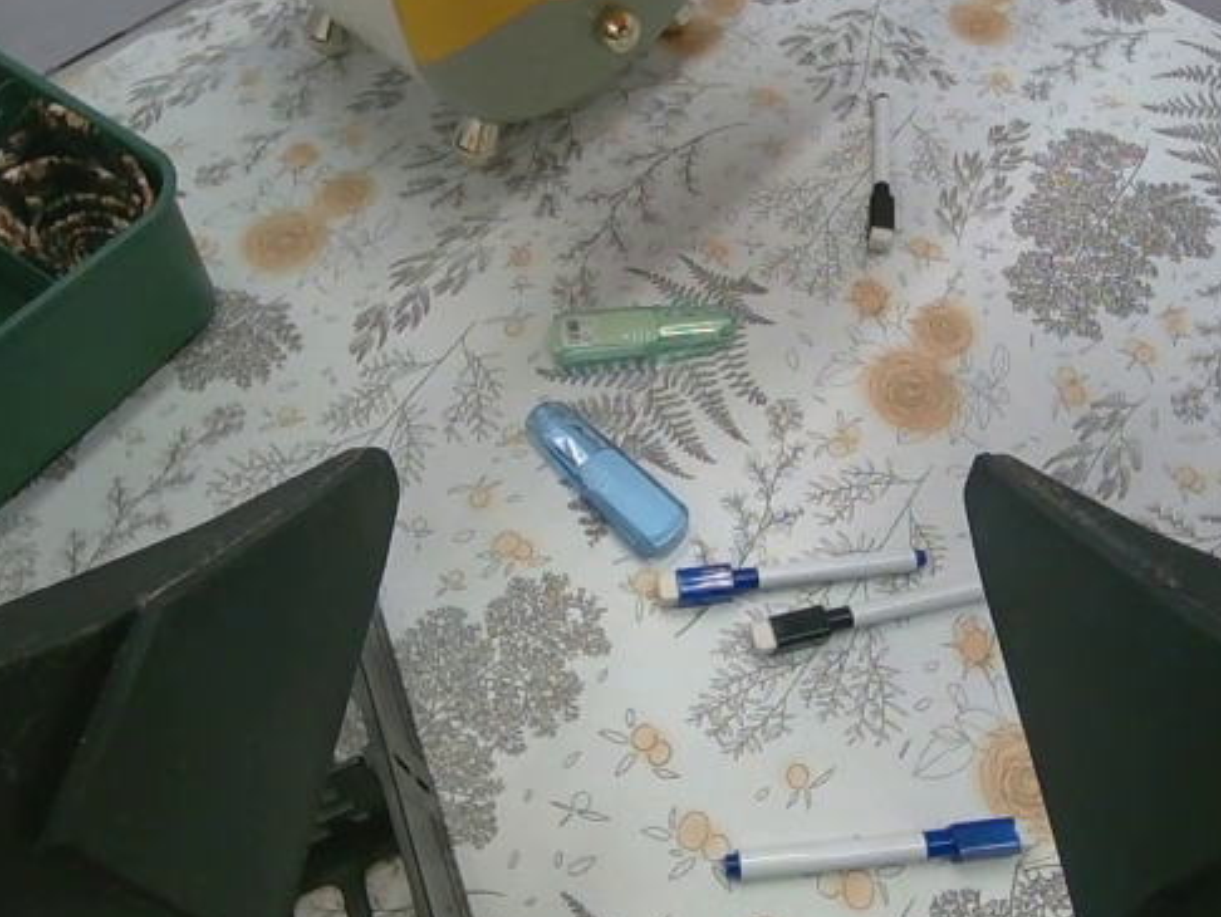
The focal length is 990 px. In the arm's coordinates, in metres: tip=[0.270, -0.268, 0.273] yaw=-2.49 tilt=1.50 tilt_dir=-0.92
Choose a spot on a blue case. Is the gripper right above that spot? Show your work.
Blue case: pixel (634, 503)
Where the gripper would land: (635, 815)
Error right in the picture ~ -0.005 m
Error up in the picture ~ 0.116 m
Picture right, in the arm's axes = (cos(yaw), sin(yaw)) = (cos(-2.49), sin(-2.49)) = (-0.795, -0.606)
Picture up, in the arm's axes = (-sin(yaw), cos(yaw)) = (0.606, -0.795)
Move = error right * picture right + error up * picture up = -0.005 * (-0.795, -0.606) + 0.116 * (0.606, -0.795) = (0.074, -0.089) m
Goal = tip + move = (0.270, -0.268) + (0.074, -0.089) = (0.344, -0.357) m
Length of the move = sqrt(0.074**2 + (-0.089)**2) = 0.116 m
Lined up (within 0.02 m)? 0.116 >= 0.02, so no
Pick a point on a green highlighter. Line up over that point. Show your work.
Green highlighter: pixel (644, 332)
Where the gripper would land: (635, 815)
Error right in the picture ~ -0.004 m
Error up in the picture ~ 0.201 m
Picture right, in the arm's axes = (cos(yaw), sin(yaw)) = (cos(-2.49), sin(-2.49)) = (-0.795, -0.606)
Picture up, in the arm's axes = (-sin(yaw), cos(yaw)) = (0.606, -0.795)
Move = error right * picture right + error up * picture up = -0.004 * (-0.795, -0.606) + 0.201 * (0.606, -0.795) = (0.125, -0.157) m
Goal = tip + move = (0.270, -0.268) + (0.125, -0.157) = (0.395, -0.425) m
Length of the move = sqrt(0.125**2 + (-0.157)**2) = 0.201 m
Already lined up (within 0.02 m)? 0.201 >= 0.02, so no
